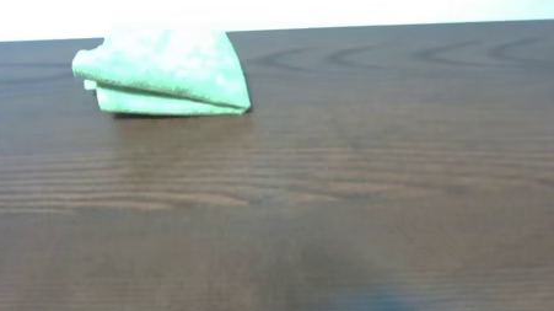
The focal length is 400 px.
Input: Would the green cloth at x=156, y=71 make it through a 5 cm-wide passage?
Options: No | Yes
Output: No
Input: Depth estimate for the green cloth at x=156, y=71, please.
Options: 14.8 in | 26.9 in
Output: 14.8 in
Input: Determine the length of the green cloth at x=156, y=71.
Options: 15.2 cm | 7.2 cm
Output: 15.2 cm
